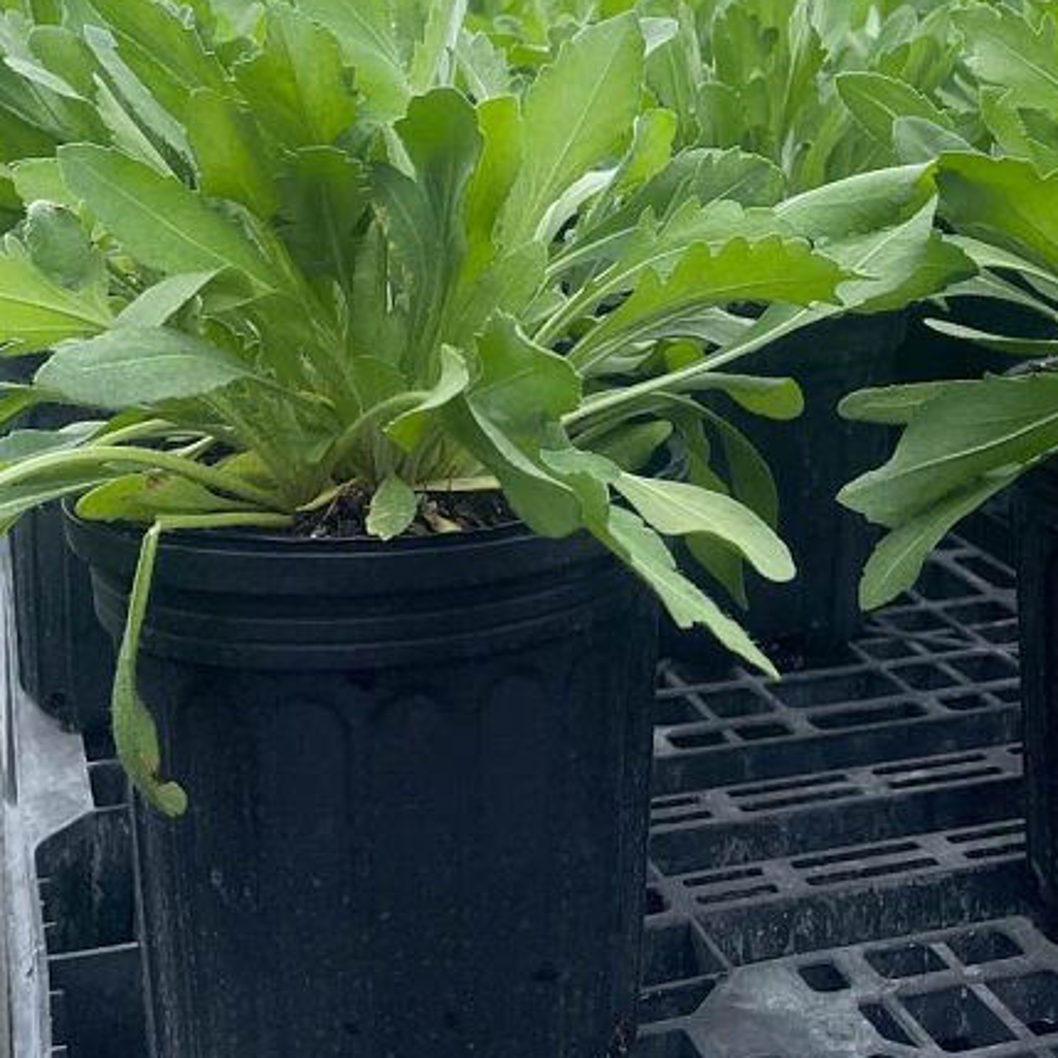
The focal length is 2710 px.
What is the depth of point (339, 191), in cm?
77.6
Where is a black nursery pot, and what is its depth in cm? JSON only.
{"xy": [390, 839], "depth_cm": 78.0}
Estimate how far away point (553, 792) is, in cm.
79.7
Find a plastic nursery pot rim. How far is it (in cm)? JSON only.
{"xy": [353, 595], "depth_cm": 76.3}
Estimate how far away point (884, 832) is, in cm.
100.3
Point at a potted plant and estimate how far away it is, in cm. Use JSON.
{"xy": [792, 149], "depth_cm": 113.1}
